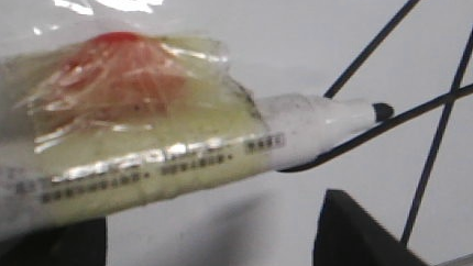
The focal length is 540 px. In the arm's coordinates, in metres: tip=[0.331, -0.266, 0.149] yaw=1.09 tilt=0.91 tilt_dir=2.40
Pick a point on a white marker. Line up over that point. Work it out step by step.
White marker: at (134, 161)
Spot straight below the gripper: (179, 244)
Offset right in the image ≈ -0.022 m
Offset up in the image ≈ 0.004 m
Image right, in the arm's axes = (cos(yaw), sin(yaw)) = (cos(1.09), sin(1.09)) = (0.462, 0.887)
Image up, in the arm's axes = (-sin(yaw), cos(yaw)) = (-0.887, 0.462)
Move = offset right · image right + offset up · image up = -0.022 · (0.462, 0.887) + 0.004 · (-0.887, 0.462) = (-0.014, -0.018) m
New position = tip + move = (0.331, -0.266) + (-0.014, -0.018) = (0.317, -0.284) m
Distance to move = √((-0.014)² + (-0.018)²) = 0.023 m
Lined up already (within 0.02 m)? 0.023 ≥ 0.02, so no
